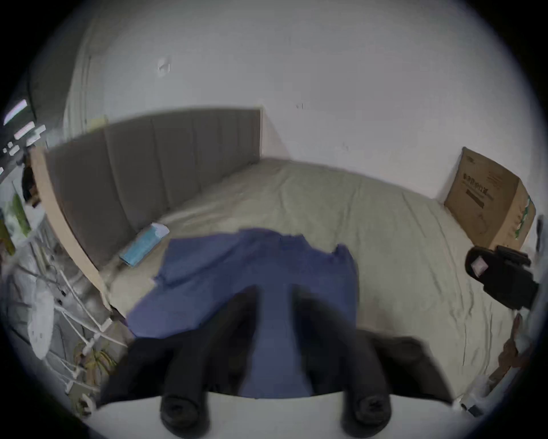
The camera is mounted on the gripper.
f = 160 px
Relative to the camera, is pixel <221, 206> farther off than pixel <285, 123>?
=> no
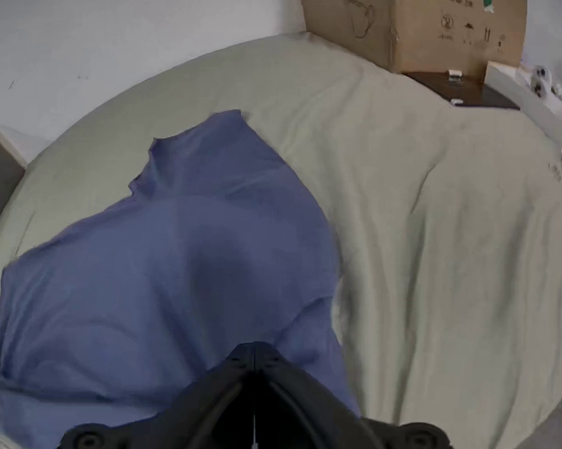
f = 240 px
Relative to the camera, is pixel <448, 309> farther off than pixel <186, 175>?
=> no
